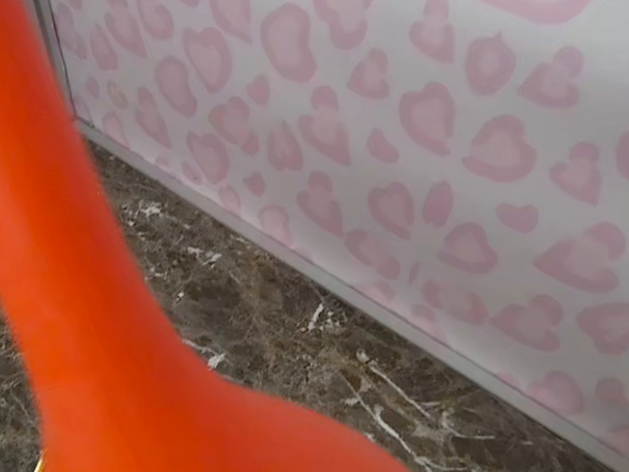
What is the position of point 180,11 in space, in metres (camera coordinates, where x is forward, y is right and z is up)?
(0.655, -0.152, 0.231)

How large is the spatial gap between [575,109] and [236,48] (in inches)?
13.63

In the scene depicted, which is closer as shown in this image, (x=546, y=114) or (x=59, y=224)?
(x=59, y=224)

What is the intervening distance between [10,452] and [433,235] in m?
0.473

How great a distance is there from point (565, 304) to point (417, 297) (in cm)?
16.2

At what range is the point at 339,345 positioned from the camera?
64.6cm

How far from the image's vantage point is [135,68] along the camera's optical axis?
74.9 centimetres

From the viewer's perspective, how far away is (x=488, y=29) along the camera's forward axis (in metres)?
0.478

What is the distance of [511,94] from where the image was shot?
0.492 m

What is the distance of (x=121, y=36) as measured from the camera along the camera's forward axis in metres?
0.734

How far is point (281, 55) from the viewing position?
60.6 centimetres

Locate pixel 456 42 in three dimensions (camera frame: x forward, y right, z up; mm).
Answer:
(497, 115, 147)

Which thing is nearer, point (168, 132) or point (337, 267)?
point (337, 267)

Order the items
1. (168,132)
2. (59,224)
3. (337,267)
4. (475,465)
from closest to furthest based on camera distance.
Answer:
(59,224) < (475,465) < (337,267) < (168,132)

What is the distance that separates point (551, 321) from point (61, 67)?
0.733 meters

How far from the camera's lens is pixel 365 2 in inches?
20.72

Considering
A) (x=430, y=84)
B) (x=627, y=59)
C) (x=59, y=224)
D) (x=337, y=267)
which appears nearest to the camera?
(x=59, y=224)

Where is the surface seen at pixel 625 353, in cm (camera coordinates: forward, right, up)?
(55.1, 29.1, -10.6)

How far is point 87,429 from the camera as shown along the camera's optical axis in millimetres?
48

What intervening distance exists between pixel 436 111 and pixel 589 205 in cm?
15.0

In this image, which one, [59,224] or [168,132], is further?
[168,132]

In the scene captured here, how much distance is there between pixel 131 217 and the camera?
0.743m

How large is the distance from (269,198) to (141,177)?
0.660ft
